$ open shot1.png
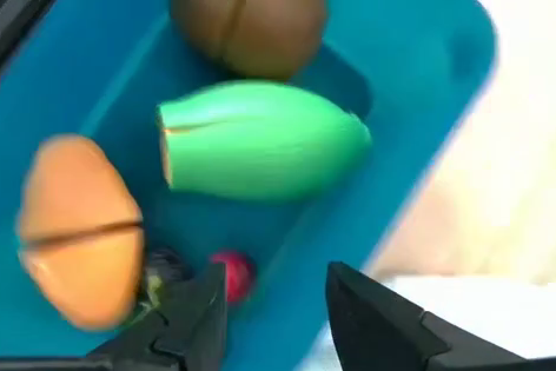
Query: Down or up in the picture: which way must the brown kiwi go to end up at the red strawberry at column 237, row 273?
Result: Down.
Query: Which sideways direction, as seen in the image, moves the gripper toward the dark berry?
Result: Left.
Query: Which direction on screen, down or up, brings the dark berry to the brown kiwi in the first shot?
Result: Up.
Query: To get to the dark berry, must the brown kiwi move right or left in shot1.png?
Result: Left.
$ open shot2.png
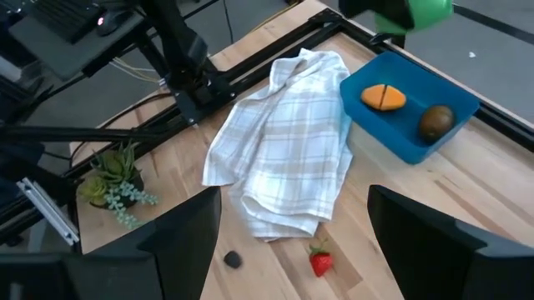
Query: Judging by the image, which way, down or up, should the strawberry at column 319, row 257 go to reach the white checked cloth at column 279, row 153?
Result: Up.
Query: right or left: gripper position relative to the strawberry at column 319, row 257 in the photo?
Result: Left.
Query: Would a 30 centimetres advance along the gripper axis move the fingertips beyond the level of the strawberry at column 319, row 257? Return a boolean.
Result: True
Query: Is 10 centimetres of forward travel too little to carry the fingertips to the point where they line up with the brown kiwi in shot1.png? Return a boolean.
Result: False
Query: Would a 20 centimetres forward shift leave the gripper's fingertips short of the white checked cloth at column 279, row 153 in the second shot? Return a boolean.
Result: True
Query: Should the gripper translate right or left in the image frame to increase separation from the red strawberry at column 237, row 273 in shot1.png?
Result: Right.
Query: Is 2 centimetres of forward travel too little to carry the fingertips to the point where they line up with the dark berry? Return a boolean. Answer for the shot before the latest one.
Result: True
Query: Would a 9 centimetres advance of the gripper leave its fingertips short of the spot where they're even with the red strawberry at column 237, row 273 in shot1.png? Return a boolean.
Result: False
